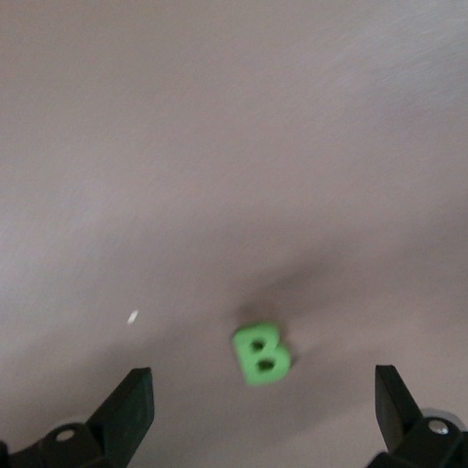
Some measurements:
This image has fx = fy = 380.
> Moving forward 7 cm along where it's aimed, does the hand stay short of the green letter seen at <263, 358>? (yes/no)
No.
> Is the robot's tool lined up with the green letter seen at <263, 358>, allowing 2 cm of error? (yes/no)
Yes.
